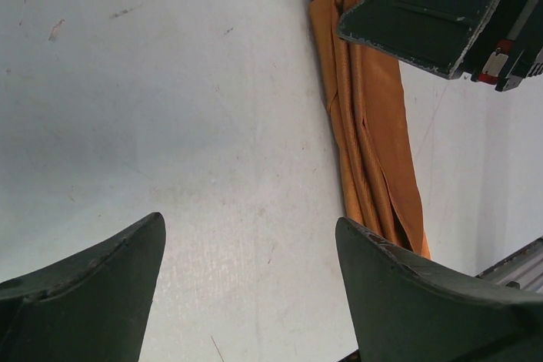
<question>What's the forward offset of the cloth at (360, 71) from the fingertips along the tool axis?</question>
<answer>Along the gripper's pointing direction, the cloth lies ahead of the fingertips by 0.125m.</answer>
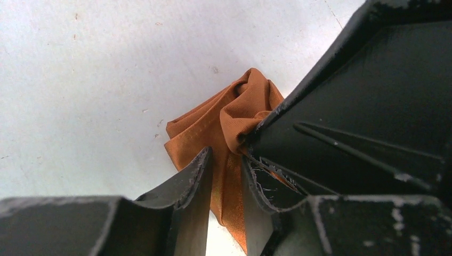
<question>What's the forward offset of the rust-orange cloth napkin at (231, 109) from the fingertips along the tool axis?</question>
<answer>Along the gripper's pointing direction, the rust-orange cloth napkin lies ahead of the fingertips by 0.007m.</answer>
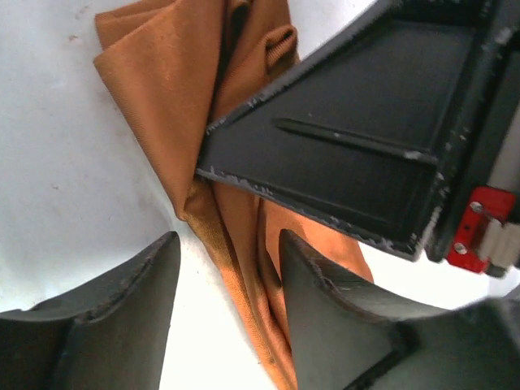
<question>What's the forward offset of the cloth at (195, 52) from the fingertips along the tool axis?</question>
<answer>Along the gripper's pointing direction, the cloth lies ahead of the fingertips by 0.031m.</answer>
